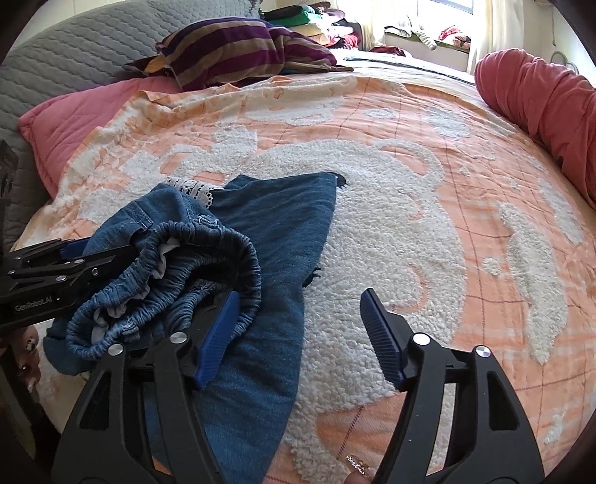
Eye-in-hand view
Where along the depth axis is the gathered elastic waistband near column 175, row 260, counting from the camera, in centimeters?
11.7cm
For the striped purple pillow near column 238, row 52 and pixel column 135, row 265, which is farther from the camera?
the striped purple pillow near column 238, row 52
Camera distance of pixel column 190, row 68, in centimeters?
43.9cm
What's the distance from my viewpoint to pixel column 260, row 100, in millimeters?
396mm
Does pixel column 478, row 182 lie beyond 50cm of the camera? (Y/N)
N
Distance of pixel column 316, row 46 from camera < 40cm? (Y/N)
N
